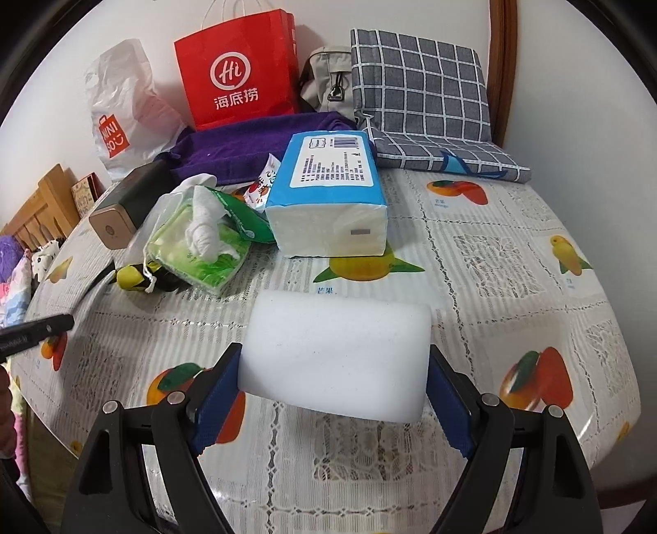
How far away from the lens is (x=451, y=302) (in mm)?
177

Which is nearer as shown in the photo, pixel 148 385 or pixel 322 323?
pixel 322 323

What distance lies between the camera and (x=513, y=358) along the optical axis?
5.57 inches

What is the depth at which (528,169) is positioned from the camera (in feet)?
0.944

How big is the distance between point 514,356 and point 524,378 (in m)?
0.019

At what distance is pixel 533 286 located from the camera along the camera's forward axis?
18.1 cm

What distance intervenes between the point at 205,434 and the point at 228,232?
0.548 ft

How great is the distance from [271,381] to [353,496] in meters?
0.086

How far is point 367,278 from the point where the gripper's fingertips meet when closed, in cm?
8.1

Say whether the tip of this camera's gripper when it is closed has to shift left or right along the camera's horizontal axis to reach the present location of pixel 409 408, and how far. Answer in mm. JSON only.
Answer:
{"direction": "right", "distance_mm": 28}

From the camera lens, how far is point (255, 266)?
8.37 inches

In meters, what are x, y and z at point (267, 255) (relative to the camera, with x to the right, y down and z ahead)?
(-0.059, -0.021, 0.221)

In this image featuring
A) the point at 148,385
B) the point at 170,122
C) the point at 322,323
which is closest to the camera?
the point at 322,323

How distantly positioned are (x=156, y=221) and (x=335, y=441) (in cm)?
26.4

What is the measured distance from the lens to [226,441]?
0.399 feet

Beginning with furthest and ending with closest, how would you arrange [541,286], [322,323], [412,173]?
[412,173]
[541,286]
[322,323]

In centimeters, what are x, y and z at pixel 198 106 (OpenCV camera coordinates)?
(-28.6, -36.7, 38.5)

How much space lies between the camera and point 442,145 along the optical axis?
0.336 m

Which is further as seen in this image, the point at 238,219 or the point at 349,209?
the point at 238,219

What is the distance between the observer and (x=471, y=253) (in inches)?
8.21

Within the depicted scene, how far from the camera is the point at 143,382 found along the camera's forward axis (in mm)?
143

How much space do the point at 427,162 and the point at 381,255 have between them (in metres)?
0.179

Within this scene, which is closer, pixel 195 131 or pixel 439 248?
pixel 439 248

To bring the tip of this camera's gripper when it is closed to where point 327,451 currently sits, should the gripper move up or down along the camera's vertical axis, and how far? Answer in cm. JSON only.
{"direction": "down", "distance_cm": 6.0}

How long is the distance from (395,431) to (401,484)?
3.4 cm

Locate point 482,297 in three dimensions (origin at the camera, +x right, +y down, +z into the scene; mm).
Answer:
(119, 14, 177)

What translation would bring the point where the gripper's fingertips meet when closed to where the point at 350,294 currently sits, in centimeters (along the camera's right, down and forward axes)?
(1.1, -2.6, 5.7)
